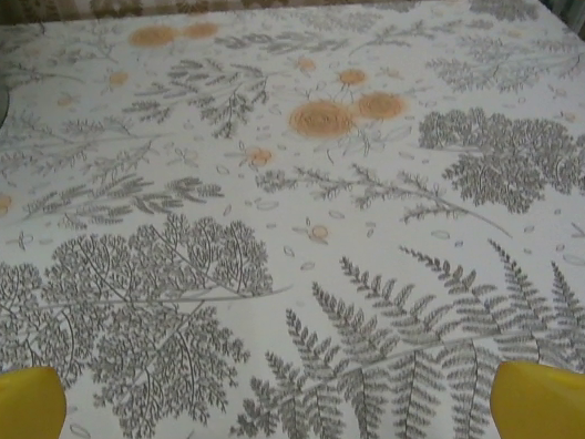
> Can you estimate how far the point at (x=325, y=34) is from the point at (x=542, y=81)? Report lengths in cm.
16.4 cm.
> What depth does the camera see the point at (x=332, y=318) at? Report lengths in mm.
184 mm.
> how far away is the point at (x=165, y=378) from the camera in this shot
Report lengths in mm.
166 mm.
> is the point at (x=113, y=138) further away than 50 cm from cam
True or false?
False.
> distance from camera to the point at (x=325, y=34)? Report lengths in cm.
35.5 cm.
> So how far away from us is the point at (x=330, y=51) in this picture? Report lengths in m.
0.336 m.
